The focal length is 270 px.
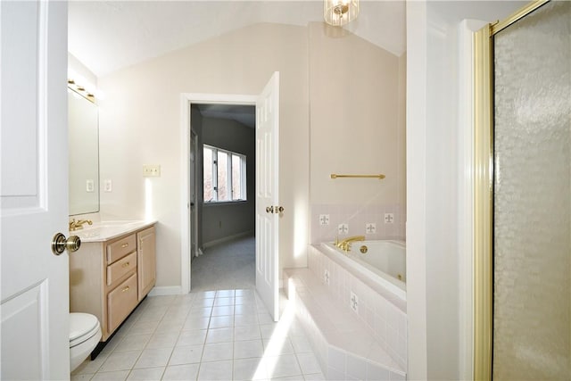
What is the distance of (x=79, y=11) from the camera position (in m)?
1.84

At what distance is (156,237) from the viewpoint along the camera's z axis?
2744mm

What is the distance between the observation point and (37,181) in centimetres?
68

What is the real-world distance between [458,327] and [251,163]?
228 inches

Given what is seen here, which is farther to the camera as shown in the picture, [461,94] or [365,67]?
[365,67]

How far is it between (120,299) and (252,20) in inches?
110

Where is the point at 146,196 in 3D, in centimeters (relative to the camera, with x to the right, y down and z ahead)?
(-139, 6, 272)

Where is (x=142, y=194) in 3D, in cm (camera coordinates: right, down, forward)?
(-143, 4, 271)

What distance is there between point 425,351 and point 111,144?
117 inches

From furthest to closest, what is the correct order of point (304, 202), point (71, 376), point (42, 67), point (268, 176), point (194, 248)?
1. point (194, 248)
2. point (304, 202)
3. point (268, 176)
4. point (71, 376)
5. point (42, 67)

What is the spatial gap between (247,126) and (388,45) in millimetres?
4073

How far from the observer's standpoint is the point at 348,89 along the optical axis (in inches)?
114

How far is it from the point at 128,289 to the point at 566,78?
2.71 m

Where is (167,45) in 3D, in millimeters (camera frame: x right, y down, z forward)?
(-1129, -1389, 2590)

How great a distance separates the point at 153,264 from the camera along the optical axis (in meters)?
2.63

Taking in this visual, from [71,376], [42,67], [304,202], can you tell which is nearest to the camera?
[42,67]

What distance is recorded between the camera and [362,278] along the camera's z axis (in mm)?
1752

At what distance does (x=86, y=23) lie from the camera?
1957 mm

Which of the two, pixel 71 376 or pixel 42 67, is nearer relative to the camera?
pixel 42 67

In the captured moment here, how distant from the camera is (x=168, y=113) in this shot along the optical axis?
2742 millimetres

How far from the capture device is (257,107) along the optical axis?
2.72 meters

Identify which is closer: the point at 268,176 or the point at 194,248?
the point at 268,176

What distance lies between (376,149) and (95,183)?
2869 mm
